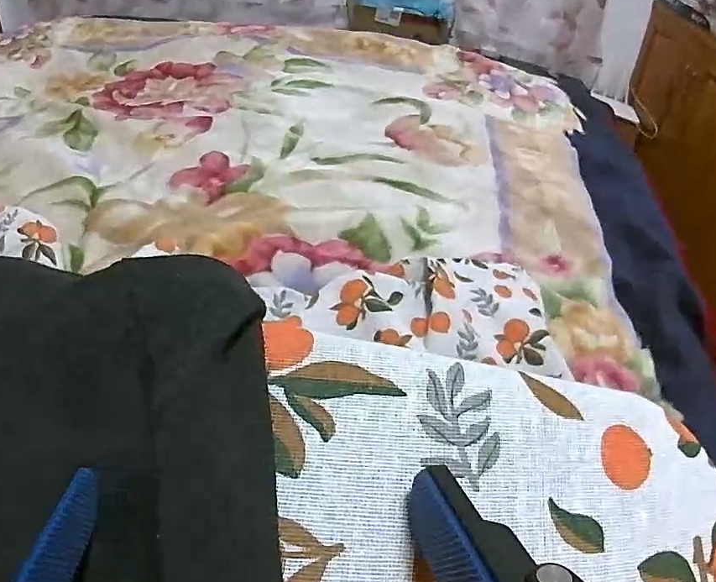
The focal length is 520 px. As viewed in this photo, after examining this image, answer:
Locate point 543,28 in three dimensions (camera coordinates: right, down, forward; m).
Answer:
(0.652, -0.870, 1.494)

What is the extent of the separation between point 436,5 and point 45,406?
5.303ft

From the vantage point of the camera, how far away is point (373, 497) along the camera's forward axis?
131mm

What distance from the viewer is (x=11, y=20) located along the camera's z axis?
4.867ft

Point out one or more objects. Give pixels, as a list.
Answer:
- orange-print cloth (468, 439)

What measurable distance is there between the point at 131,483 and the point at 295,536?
45 millimetres

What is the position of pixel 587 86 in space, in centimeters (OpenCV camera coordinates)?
(84.5, -72.6, 162.2)

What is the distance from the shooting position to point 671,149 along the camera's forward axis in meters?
1.407

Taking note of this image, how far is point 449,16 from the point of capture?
140.0cm

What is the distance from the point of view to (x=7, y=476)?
11.3 cm

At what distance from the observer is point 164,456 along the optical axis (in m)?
0.125

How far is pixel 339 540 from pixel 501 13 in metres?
1.748

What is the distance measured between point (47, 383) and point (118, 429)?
0.099 feet

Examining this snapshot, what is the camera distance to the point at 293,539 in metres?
0.119

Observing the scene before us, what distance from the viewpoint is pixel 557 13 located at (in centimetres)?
145.4
